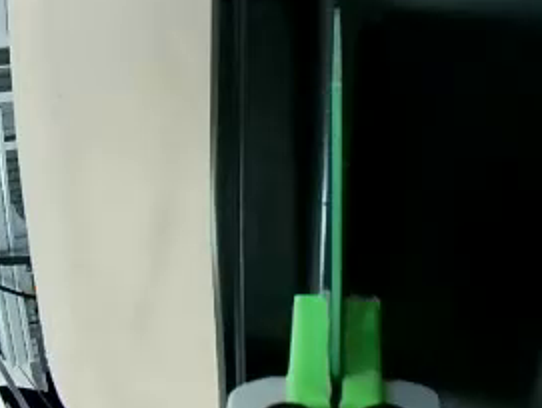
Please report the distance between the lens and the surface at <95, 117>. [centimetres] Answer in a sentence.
The picture puts the surface at <95, 117> at a depth of 36.4 cm.
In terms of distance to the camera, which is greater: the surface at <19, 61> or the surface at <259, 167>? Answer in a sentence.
Between the surface at <19, 61> and the surface at <259, 167>, the object deeper in the scene is the surface at <19, 61>.
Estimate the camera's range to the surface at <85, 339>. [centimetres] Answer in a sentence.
The distance from the camera to the surface at <85, 339> is 46.6 cm.
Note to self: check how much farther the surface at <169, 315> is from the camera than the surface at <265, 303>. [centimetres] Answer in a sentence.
The depth offset of the surface at <169, 315> relative to the surface at <265, 303> is 11.4 cm.
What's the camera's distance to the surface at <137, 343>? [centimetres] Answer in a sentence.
The range from the camera to the surface at <137, 343> is 38.1 cm.
